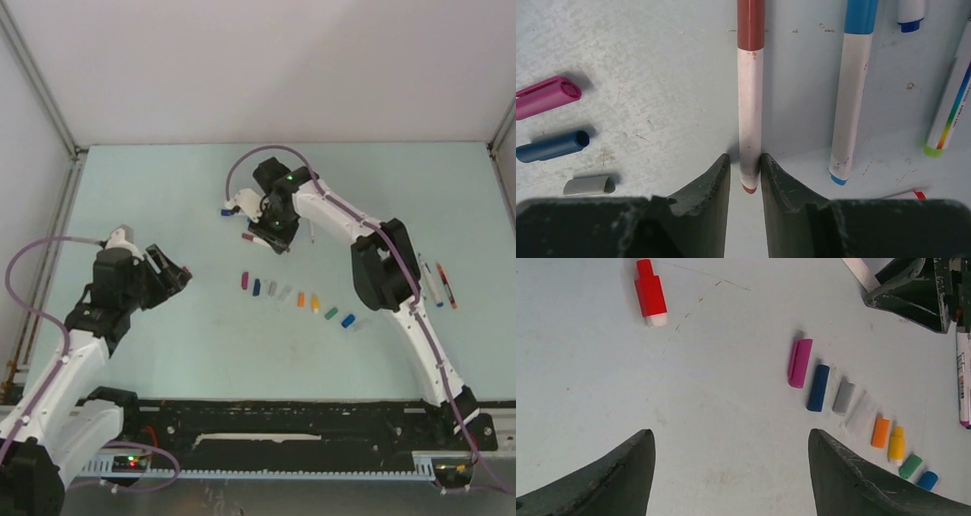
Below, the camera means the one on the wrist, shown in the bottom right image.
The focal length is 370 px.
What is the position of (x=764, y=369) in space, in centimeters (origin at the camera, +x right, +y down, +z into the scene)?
(1.7, -1.4, 29.5)

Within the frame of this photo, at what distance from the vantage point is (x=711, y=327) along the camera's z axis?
266 millimetres

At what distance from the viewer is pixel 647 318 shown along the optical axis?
23.3cm

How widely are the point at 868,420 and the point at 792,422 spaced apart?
0.104m

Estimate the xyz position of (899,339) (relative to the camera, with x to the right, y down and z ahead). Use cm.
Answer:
(16.8, -5.1, 40.0)

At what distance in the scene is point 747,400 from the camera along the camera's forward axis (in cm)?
28.7

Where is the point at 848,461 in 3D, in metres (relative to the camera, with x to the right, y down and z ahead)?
(0.030, 0.021, 0.105)

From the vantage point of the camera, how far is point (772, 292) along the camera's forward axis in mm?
296

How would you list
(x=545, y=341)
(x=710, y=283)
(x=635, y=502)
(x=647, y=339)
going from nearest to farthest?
(x=635, y=502)
(x=545, y=341)
(x=647, y=339)
(x=710, y=283)

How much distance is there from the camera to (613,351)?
22.6 cm

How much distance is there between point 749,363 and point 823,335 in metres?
0.086

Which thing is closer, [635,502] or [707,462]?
[635,502]

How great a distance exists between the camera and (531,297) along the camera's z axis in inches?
7.84

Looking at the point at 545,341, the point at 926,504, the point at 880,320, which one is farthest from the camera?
the point at 880,320

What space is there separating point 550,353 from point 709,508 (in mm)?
152

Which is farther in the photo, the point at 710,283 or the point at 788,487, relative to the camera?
the point at 788,487

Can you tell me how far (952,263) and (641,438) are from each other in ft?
0.757

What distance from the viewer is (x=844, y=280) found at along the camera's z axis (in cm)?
34.4

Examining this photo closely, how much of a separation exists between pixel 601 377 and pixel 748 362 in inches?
4.34

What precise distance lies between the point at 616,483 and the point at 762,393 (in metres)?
0.205

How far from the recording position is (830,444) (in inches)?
4.73

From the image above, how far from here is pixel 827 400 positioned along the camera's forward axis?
338 mm

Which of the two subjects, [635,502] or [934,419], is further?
[934,419]
